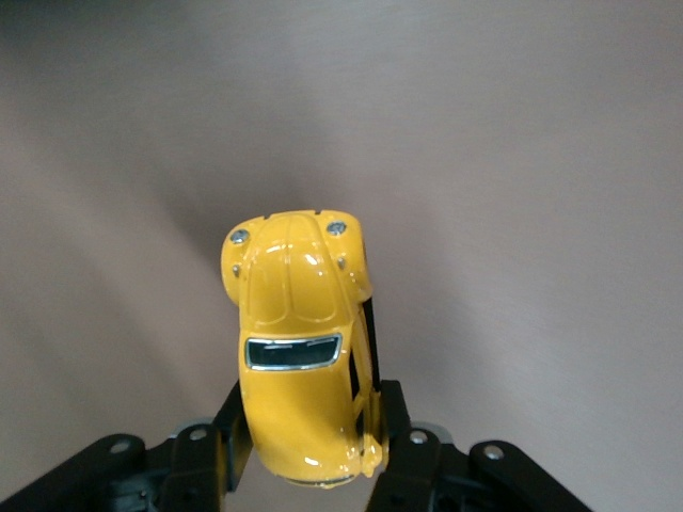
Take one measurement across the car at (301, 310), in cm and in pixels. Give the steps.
Physical size ≈ 9.1 cm
Opposite edges: (286, 213), (329, 486)
Size in the image = √((329 − 286)² + (486 − 213)²) = 276 px
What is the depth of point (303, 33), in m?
0.175
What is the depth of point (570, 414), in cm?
23.2
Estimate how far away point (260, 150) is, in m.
0.191
